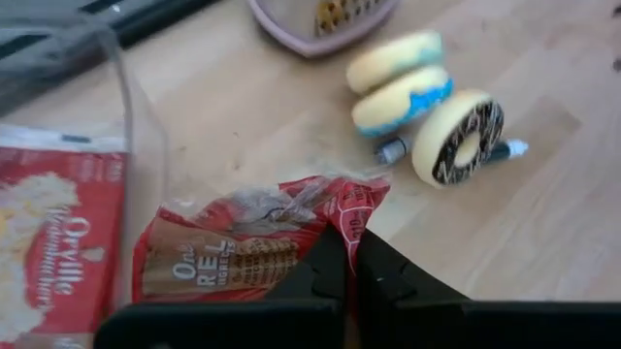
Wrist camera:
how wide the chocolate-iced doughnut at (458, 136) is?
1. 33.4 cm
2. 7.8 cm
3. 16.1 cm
2.
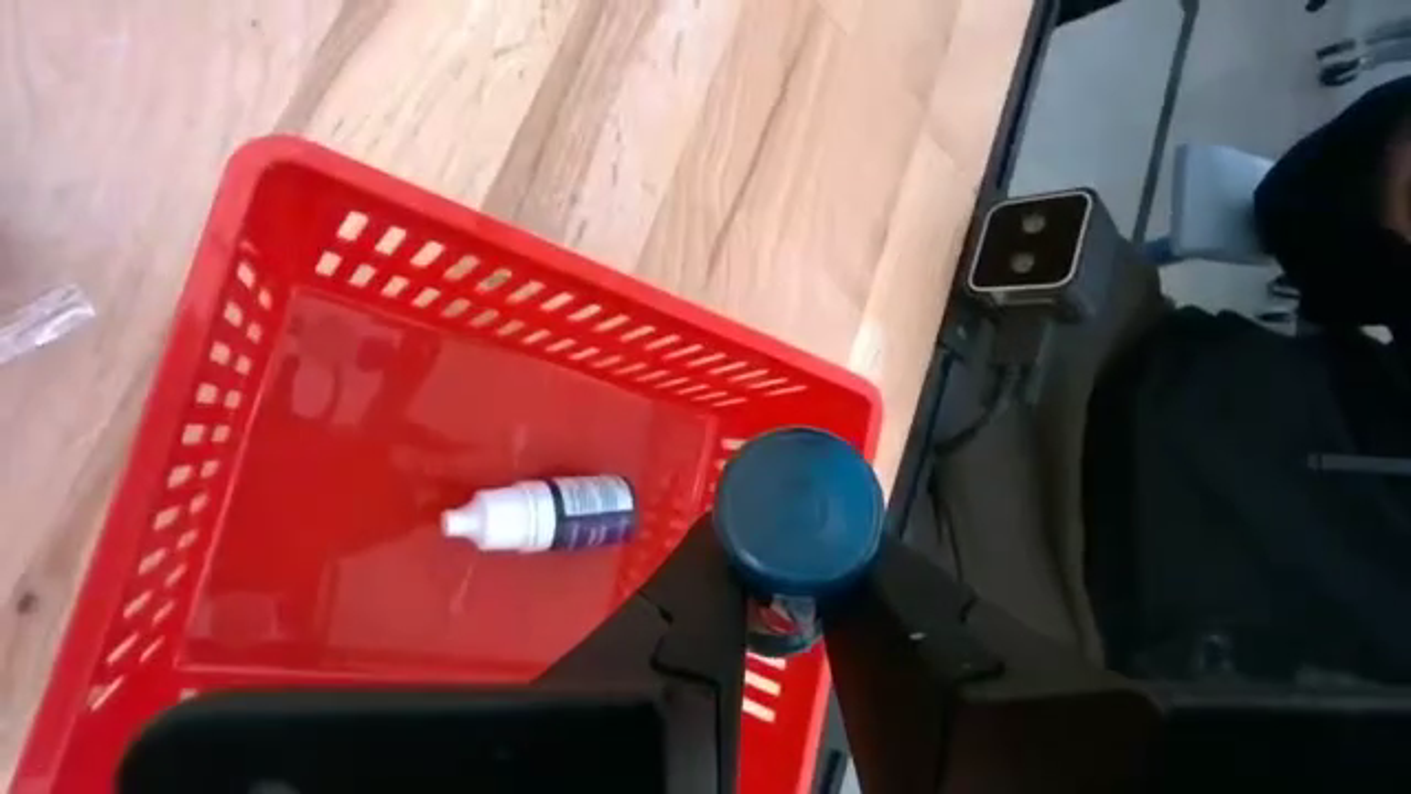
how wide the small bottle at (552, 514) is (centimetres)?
1.7 cm.
